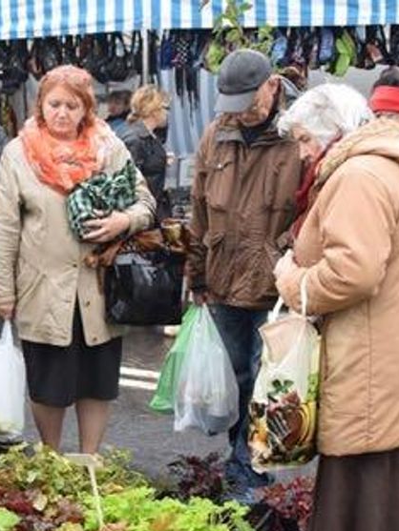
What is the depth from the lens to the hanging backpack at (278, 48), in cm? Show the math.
Opposite edges: (281, 30), (276, 68)
Actual size parallel to the image plane ≈ 34.2 cm
Size in the image = √((281 − 276)² + (68 − 30)²) = 38 px
Focal length ≈ 1200 px
Depth = focal length × actual size ÷ size in the image = 1200 × 34.2 ÷ 38 = 1080.0 cm
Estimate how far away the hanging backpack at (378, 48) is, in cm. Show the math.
Opposite edges: (374, 25), (381, 65)
Actual size parallel to the image plane ≈ 35.6 cm
Size in the image = √((381 − 374)² + (65 − 25)²) = 41 px
Depth = focal length × actual size ÷ size in the image = 1200 × 35.6 ÷ 41 = 1042.0 cm
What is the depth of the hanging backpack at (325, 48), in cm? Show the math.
Opposite edges: (327, 28), (325, 64)
Actual size parallel to the image plane ≈ 32.4 cm
Size in the image = √((327 − 325)² + (64 − 28)²) = 36 px
Depth = focal length × actual size ÷ size in the image = 1200 × 32.4 ÷ 36 = 1080.0 cm
